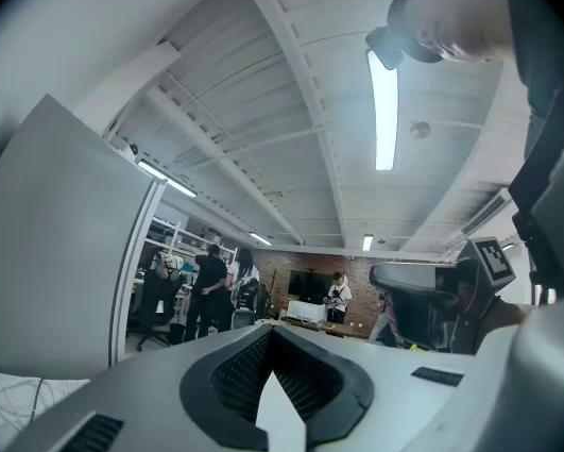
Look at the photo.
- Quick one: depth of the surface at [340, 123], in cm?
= 158.3
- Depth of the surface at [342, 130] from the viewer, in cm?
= 165.0
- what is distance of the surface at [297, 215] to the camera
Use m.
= 3.932
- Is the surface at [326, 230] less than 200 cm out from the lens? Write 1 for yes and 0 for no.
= 0
